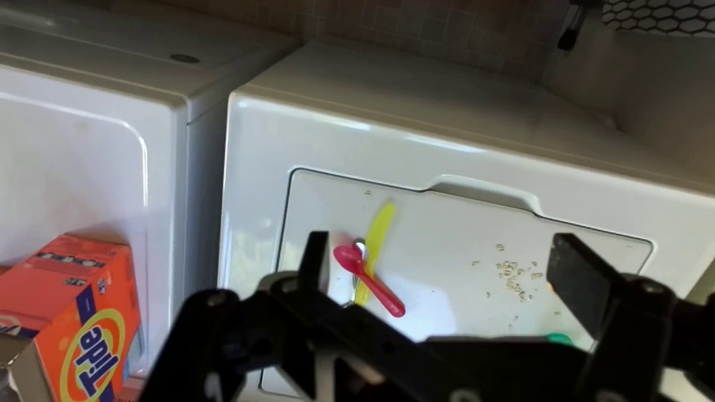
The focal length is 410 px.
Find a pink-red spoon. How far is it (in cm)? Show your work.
Location: (348, 257)
Endpoints: (337, 246), (404, 313)
Span in the image = √((404 − 337)² + (313 − 246)²) = 95 px
Physical span ≈ 14.3 cm
Distance = focal length × physical span ÷ span in the image = 410 × 14.3 ÷ 95 = 61.7 cm
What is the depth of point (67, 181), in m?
0.54
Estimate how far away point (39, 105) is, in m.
0.50
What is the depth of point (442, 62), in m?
1.28
